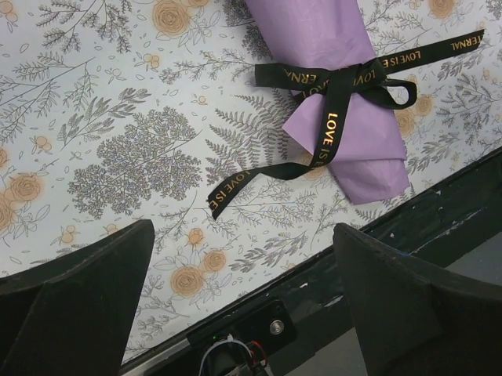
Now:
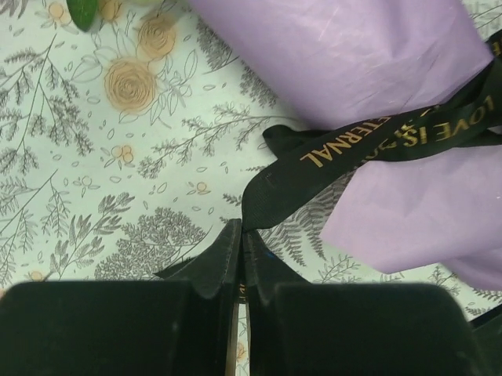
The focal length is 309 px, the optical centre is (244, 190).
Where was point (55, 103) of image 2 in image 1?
[111, 10]
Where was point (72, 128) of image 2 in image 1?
[118, 30]
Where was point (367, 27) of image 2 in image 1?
[326, 16]
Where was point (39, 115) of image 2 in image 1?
[95, 13]
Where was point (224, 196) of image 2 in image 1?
[216, 110]
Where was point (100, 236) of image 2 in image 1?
[112, 118]
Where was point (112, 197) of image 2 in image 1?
[133, 89]
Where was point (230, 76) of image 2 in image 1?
[237, 33]
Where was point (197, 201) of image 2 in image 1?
[196, 109]
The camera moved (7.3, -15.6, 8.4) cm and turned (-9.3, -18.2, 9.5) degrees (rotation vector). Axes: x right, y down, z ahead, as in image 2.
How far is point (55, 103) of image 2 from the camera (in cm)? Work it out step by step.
Same point in image 1: (111, 10)
Lens distortion: small
Without the rotation = (111, 10) rotated by (9.3, 18.2, -9.5) degrees = (177, -24)
Disparity in y = -24 − 103 = -127 px
Pixels from centre = -24 − 190 = -214 px
Depth = (focal length × move down − pixels from centre × move ahead) ÷ disparity = (309 × (-15.6) − (-214) × 8.4) ÷ (-127) = (-4820.4 − (-1797.6)) ÷ (-127) = -3022.8 ÷ (-127) = 23.8 cm
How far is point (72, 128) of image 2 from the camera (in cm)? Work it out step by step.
Same point in image 1: (118, 30)
Lens distortion: small
Without the rotation = (118, 30) rotated by (9.3, 18.2, -9.5) degrees = (188, -5)
Disparity in y = -5 − 128 = -133 px
Pixels from centre = -5 − 190 = -195 px
Depth = (focal length × move down − pixels from centre × move ahead) ÷ disparity = (309 × (-15.6) − (-195) × 8.4) ÷ (-133) = (-4820.4 − (-1638)) ÷ (-133) = -3182.4 ÷ (-133) = 23.9 cm
